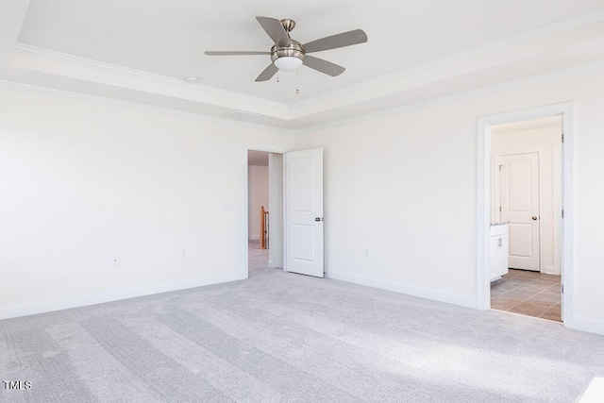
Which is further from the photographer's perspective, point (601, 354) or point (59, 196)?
point (59, 196)

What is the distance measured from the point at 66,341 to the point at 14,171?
6.31 ft

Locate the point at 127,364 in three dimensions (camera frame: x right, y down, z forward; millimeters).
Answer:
(-1269, 1190, 2625)

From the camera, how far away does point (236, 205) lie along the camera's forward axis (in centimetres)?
556

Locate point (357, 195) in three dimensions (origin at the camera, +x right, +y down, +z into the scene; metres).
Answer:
(0.82, -0.08, 5.32)

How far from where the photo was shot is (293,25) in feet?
9.51

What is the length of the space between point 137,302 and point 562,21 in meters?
5.02

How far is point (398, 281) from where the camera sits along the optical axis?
188 inches

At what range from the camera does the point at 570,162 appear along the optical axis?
3.36m

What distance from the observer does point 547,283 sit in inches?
208

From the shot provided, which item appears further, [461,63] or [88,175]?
[88,175]

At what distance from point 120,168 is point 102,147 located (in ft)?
1.01

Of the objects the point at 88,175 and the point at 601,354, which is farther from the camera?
the point at 88,175

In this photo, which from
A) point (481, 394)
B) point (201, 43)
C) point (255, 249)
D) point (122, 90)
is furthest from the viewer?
point (255, 249)

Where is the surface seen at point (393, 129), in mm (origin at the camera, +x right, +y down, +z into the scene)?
(1224, -964, 4840)

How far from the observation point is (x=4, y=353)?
2.83 metres

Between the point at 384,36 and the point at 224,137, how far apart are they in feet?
9.80

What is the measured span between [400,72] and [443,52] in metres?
0.56

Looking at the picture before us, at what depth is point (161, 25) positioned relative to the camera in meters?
2.93

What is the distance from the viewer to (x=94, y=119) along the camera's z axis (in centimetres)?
426

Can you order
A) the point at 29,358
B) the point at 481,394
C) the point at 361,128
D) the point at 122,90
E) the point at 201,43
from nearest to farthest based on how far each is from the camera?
the point at 481,394 < the point at 29,358 < the point at 201,43 < the point at 122,90 < the point at 361,128

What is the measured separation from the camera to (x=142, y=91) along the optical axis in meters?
4.05

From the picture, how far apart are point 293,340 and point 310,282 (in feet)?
7.34
